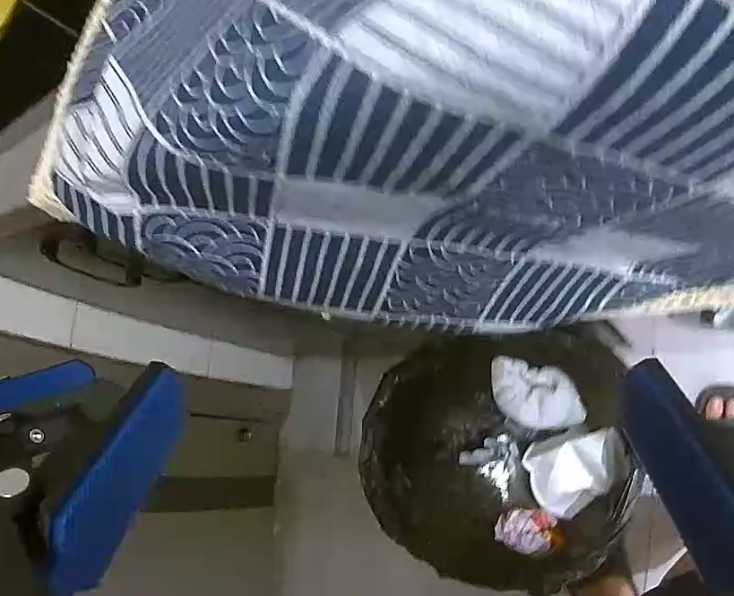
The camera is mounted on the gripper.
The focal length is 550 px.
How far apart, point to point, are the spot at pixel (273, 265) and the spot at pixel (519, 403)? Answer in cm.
29.8 centimeters.
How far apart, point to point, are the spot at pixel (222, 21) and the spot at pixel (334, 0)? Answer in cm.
7.1 centimeters.
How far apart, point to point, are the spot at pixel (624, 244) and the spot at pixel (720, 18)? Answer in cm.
17.4 centimeters.
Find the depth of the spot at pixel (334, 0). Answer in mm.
169 millimeters.
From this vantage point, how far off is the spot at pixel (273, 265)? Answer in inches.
12.5 inches.
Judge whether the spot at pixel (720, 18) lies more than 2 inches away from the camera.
Yes.
